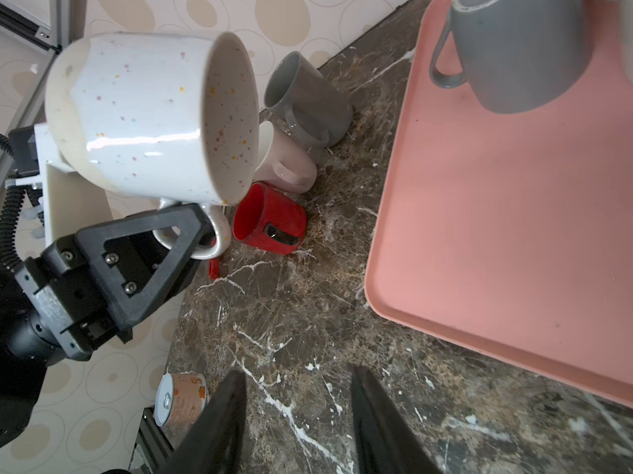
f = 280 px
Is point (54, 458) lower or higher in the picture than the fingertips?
lower
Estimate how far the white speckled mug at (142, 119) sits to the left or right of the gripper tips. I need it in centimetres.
left 7.1cm
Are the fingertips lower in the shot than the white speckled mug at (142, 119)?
yes
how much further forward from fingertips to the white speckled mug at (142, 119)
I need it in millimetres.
roughly 75mm
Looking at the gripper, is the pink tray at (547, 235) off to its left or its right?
right
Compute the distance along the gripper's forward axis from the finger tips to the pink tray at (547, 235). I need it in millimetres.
roughly 117mm
